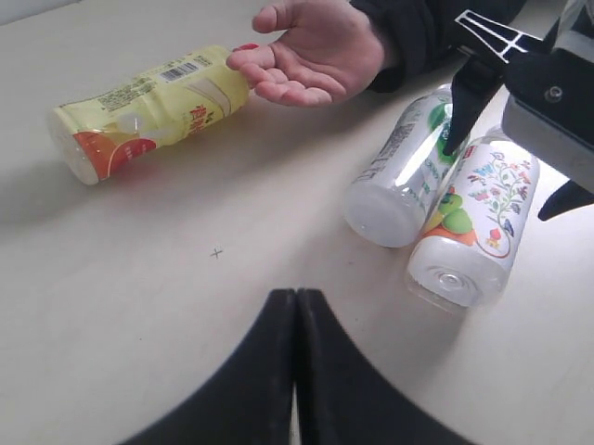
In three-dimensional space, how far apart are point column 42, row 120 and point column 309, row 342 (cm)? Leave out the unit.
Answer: 43.2
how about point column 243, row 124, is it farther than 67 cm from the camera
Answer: Nope.
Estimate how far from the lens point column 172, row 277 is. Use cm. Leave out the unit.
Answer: 34.0
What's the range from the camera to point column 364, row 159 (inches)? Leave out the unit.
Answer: 17.0
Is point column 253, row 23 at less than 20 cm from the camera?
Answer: Nope.
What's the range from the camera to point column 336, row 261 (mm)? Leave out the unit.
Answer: 359
